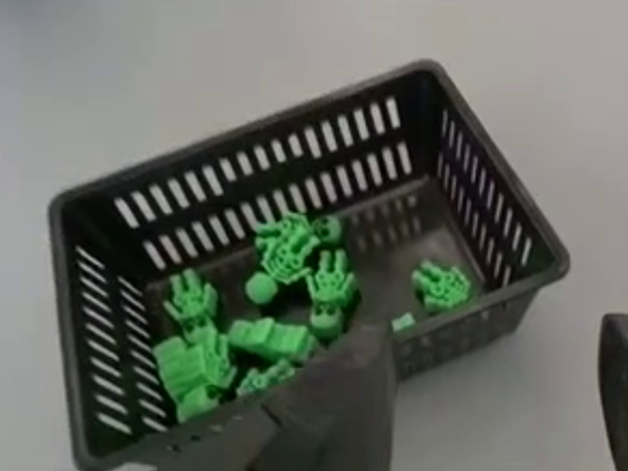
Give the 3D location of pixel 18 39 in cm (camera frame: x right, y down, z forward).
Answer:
(-16.9, -11.4, 44.0)

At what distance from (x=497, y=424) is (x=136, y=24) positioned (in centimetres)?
31.0

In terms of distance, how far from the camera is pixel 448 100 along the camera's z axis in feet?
0.84

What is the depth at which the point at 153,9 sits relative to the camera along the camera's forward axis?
42.7cm

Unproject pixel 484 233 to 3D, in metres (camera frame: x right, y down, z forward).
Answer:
(0.065, -0.001, 0.256)

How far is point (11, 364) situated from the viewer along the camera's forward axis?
303 millimetres

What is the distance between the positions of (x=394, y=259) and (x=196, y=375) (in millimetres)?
88

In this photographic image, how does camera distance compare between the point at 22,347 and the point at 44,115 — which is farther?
the point at 44,115

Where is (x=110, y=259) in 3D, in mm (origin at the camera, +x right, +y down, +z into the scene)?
(-72, 9, 270)

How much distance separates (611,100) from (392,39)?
11.9cm

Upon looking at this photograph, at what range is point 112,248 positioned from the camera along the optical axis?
0.27 metres

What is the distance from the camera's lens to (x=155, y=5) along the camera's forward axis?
43.0 centimetres

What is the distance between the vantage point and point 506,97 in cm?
32.4

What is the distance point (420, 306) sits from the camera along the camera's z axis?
0.878 feet

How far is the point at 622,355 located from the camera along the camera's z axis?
9.0 centimetres

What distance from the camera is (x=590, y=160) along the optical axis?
11.44 inches

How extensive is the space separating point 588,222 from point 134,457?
18.8cm

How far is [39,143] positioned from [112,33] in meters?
0.08

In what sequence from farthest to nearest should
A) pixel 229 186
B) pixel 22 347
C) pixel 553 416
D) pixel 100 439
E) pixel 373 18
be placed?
pixel 373 18 → pixel 22 347 → pixel 229 186 → pixel 553 416 → pixel 100 439

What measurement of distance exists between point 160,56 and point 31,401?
197mm

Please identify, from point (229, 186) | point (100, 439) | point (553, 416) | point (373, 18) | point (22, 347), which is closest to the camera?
point (100, 439)

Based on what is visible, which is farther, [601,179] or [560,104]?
[560,104]

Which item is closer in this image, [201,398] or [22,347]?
[201,398]
